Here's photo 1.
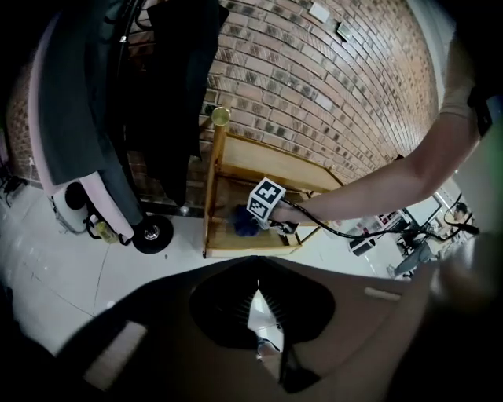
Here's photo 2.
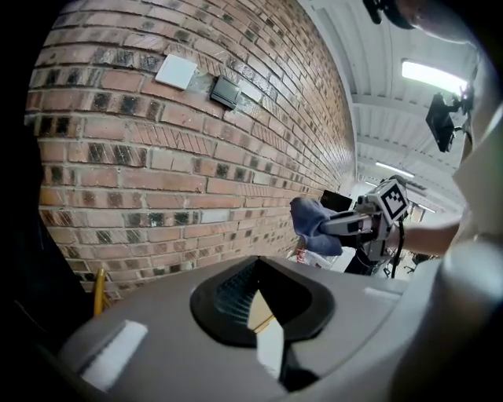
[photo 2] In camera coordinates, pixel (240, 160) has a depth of 43 cm.
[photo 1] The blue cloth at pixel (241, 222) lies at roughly 43 cm from the camera.
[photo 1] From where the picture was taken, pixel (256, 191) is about 29 cm away.
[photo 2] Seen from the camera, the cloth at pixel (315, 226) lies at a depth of 21 cm.
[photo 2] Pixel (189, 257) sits 43 cm from the camera.
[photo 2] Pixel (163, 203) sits 30 cm from the camera.
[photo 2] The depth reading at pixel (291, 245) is 122 cm.
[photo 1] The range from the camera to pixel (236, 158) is 35 cm.
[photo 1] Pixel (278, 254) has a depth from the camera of 90 cm.
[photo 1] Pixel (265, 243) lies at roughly 88 cm from the camera.
